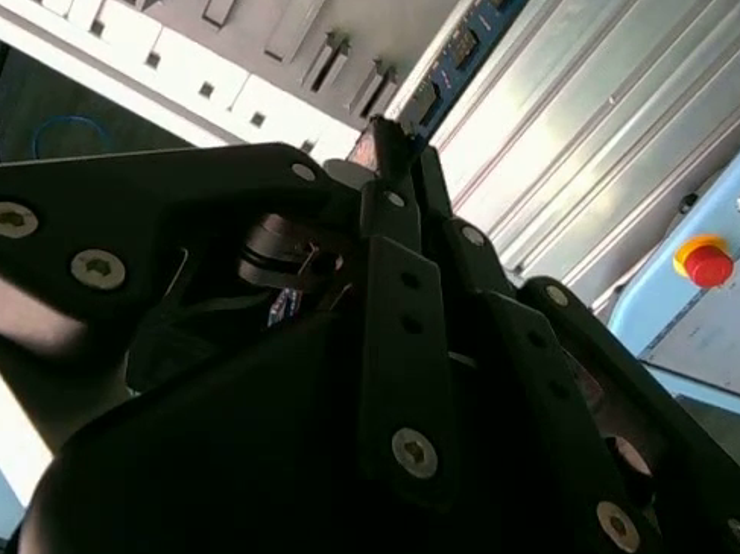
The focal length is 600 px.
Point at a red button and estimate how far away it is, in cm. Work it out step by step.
Location: (708, 266)
Opposite edges: (692, 250), (724, 281)
Size in the image = √((724 − 692)² + (281 − 250)²) = 45 px
Real size ≈ 2.9 cm
Depth = focal length × real size ÷ size in the image = 600 × 2.9 ÷ 45 = 38.7 cm
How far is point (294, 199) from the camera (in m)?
0.111
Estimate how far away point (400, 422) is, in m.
0.071
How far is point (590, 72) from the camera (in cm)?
39.9
